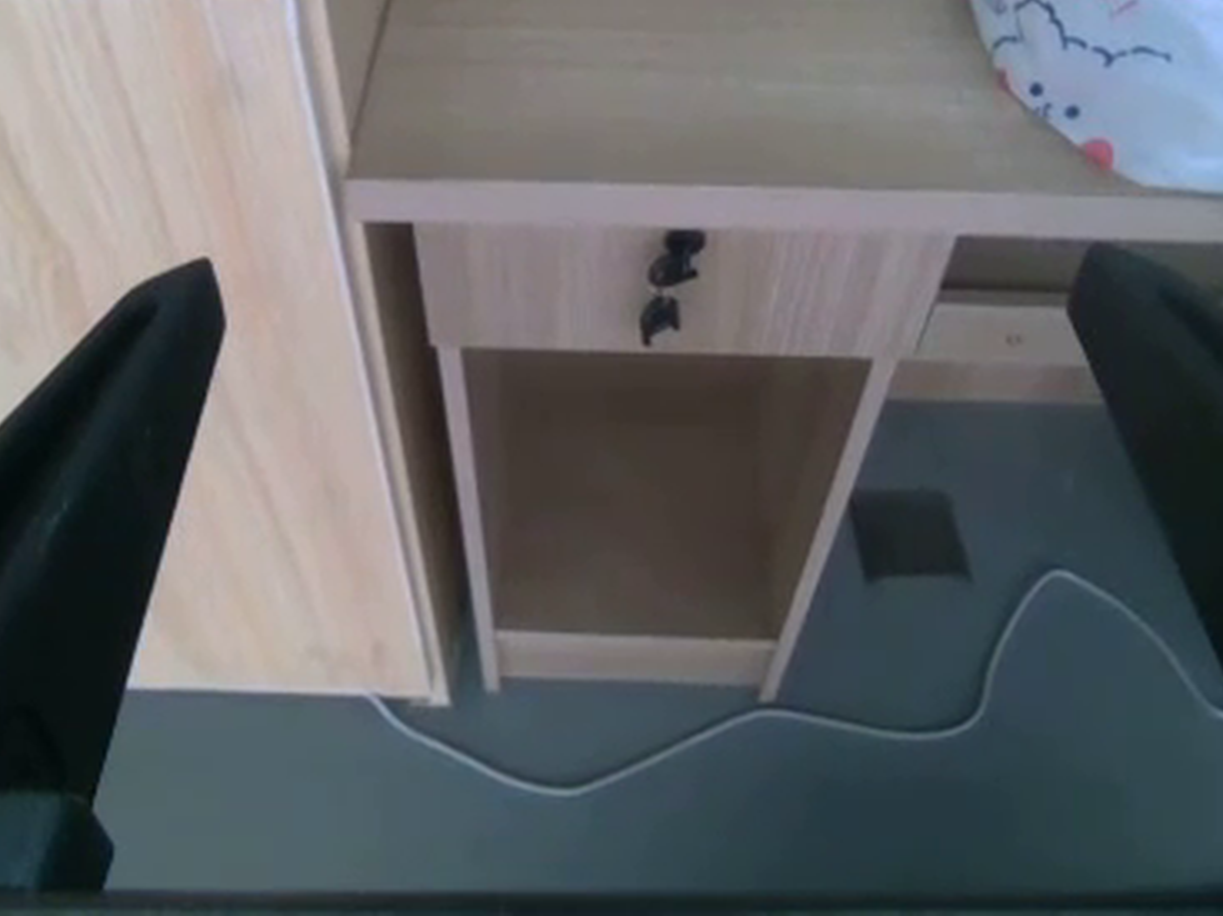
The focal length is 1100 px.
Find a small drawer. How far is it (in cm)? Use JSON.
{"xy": [528, 288], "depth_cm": 62.9}
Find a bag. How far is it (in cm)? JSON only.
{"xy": [1211, 28], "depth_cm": 51.1}
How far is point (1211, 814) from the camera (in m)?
1.030
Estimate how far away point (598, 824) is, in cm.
102.7
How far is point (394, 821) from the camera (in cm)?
103.0
